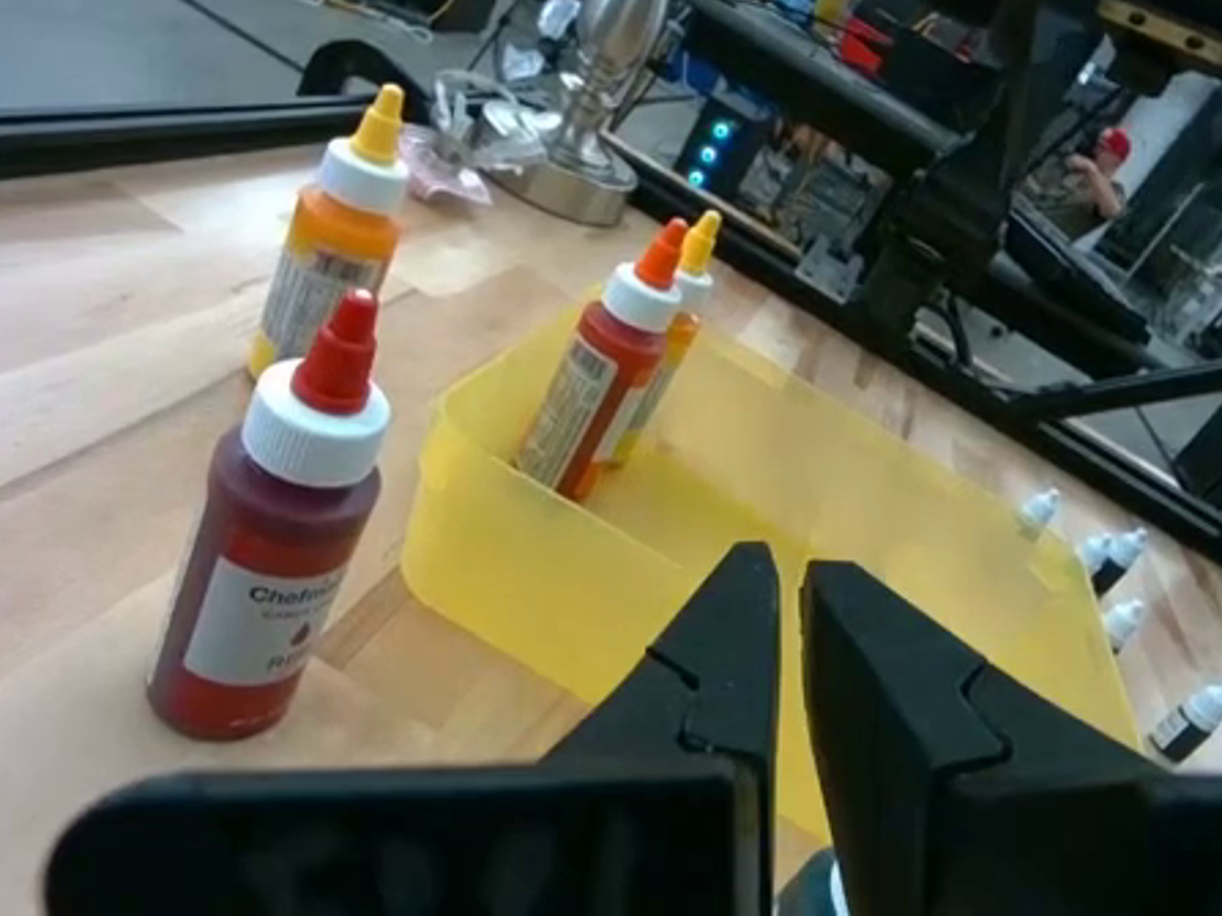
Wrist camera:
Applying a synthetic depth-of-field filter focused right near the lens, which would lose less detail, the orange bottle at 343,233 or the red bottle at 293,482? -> the red bottle
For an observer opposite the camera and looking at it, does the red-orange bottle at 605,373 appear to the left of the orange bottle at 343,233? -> yes
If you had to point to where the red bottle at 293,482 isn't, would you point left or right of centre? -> right
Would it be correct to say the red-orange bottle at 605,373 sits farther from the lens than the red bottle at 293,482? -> yes
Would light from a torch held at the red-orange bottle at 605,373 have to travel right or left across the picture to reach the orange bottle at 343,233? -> left
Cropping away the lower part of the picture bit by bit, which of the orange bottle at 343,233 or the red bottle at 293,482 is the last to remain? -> the orange bottle
